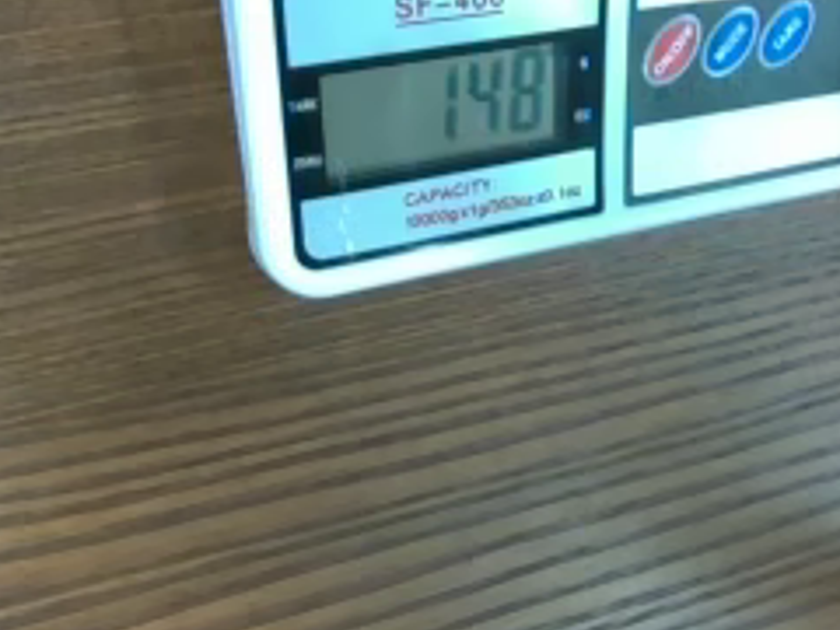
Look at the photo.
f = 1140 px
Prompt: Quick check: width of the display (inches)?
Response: 0.8in

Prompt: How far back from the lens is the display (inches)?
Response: 8.4in

